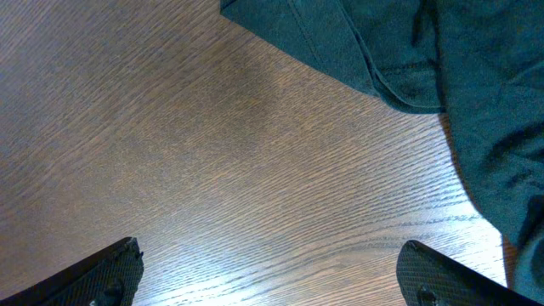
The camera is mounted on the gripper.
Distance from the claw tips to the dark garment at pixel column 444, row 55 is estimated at 13.9 cm.
